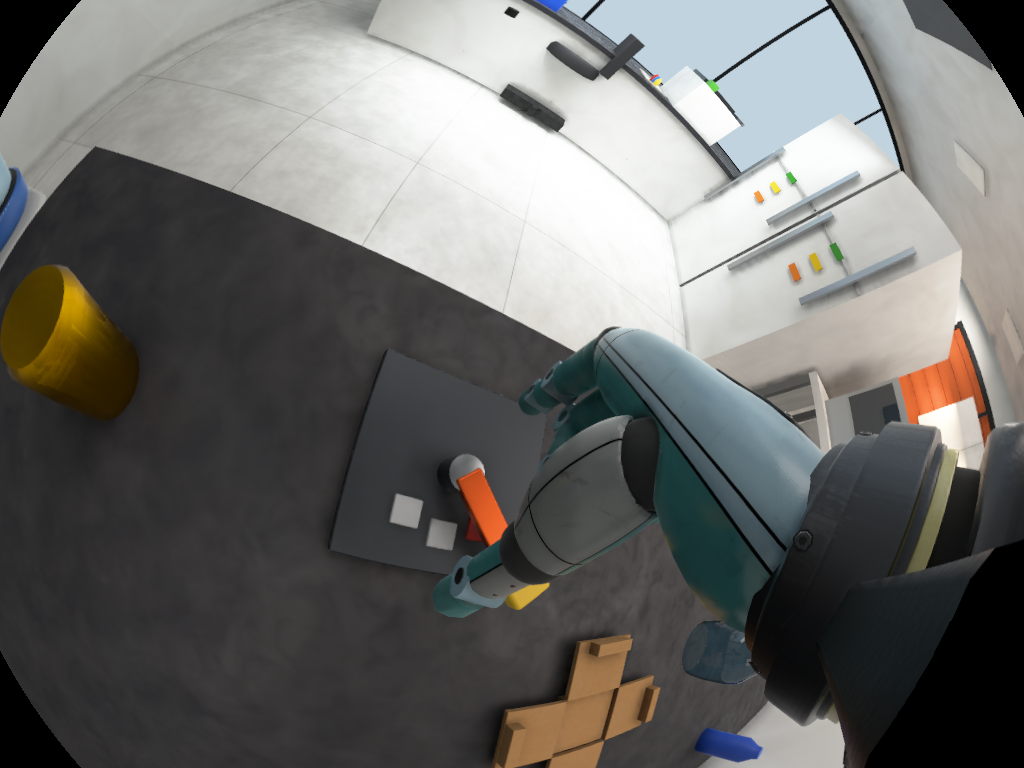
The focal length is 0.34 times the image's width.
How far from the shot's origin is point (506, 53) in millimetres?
1595

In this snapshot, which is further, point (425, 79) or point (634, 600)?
point (425, 79)

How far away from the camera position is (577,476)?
89mm

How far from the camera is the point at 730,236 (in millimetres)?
2021

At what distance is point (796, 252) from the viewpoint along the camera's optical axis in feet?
4.96

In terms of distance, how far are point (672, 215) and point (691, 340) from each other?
1309 mm

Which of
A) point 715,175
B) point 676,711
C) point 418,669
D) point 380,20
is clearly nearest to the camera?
point 418,669

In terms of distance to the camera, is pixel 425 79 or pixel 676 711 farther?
pixel 425 79

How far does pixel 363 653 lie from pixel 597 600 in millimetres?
240

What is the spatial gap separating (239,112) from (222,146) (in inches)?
10.78

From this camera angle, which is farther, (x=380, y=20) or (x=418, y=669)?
(x=380, y=20)

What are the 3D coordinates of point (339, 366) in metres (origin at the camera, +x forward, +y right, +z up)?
(0.248, -0.134, 0.014)

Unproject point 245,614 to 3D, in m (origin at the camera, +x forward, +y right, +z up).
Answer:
(0.154, -0.187, -0.161)

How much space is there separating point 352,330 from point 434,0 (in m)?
2.66

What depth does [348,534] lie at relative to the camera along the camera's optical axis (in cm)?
20.7

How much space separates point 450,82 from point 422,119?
659mm

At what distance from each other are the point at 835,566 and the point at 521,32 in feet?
8.87

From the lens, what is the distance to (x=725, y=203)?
212.5cm

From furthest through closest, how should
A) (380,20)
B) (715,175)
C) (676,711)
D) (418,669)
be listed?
(715,175)
(380,20)
(676,711)
(418,669)

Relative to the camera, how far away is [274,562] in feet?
0.59

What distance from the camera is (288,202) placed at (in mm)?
964

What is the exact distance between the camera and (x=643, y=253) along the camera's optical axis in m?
2.19

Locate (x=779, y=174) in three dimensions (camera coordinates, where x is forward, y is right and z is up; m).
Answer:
(1.682, 1.959, 1.534)
